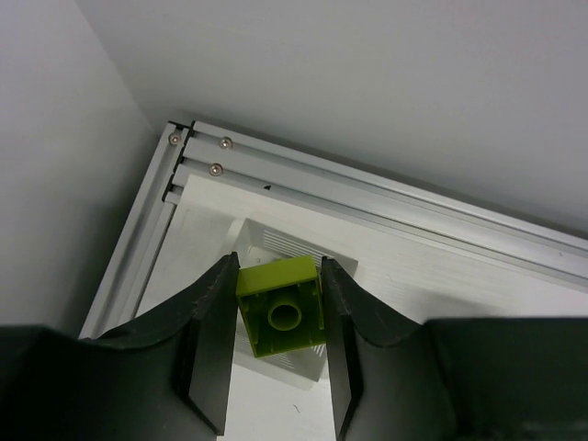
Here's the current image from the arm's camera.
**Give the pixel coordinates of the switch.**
I don't see any switch in this image.

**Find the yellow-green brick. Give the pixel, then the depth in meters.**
(281, 316), 0.141 meters

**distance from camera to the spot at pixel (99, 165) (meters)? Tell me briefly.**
Approximately 0.364 meters.

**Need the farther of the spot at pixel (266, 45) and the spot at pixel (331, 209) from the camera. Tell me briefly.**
The spot at pixel (331, 209).

